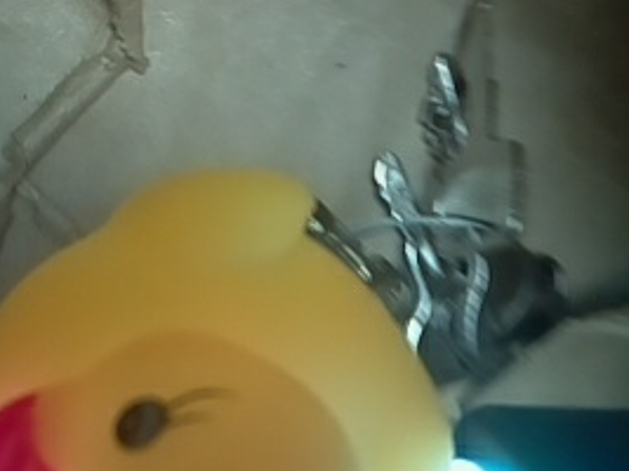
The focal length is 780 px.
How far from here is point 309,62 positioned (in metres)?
0.16

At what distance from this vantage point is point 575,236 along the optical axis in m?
0.18

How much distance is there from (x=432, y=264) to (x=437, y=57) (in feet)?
0.14

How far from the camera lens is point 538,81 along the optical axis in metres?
0.17

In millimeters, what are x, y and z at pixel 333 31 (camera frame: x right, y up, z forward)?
(4, 41, 157)

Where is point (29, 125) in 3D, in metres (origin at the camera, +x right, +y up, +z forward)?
(-0.055, 0.021, 0.144)

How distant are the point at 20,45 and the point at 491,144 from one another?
0.321 ft

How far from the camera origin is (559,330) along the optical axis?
7.05 inches

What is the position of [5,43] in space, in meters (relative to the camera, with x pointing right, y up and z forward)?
(-0.058, 0.037, 0.140)

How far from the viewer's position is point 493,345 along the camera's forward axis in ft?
0.58

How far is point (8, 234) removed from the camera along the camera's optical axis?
0.483 ft

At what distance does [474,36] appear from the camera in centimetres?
16.3

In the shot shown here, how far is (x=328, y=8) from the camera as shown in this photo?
155 mm

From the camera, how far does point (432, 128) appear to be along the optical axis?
0.544ft
